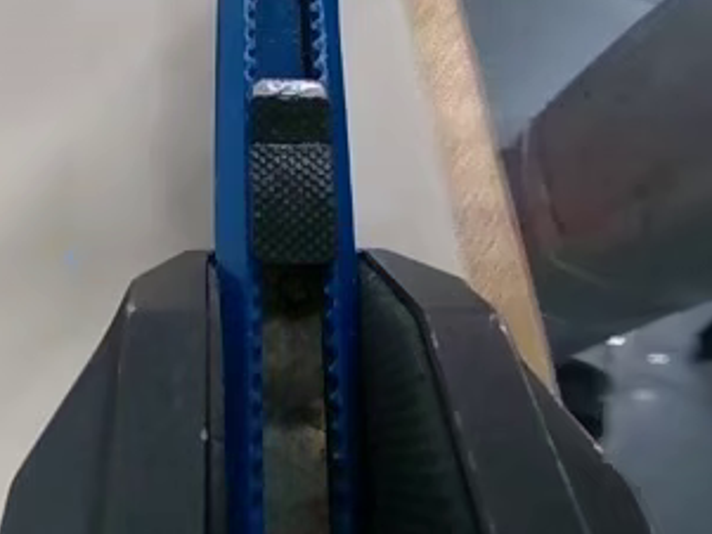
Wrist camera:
distance from camera to the slim blue cutter at <280, 270>?
Answer:
9.3 cm
The surface at <311, 3> to the slim blue cutter at <280, 270>, how far?
Answer:
4.0 cm
Is the surface at <348, 206> further away from the camera than the surface at <434, 242>?
Answer:
Nope
